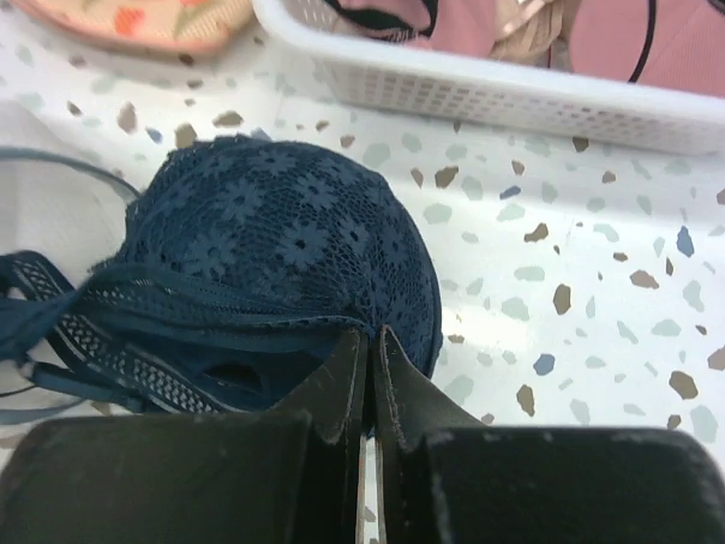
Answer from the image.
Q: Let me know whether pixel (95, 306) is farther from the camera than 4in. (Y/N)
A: Y
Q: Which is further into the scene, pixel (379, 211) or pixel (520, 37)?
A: pixel (520, 37)
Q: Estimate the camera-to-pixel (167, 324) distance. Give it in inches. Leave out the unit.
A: 5.6
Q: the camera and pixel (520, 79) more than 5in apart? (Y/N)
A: Y
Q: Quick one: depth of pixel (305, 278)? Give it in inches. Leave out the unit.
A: 5.4
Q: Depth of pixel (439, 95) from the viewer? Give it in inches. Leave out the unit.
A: 11.0
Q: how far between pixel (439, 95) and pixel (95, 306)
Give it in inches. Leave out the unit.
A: 8.6
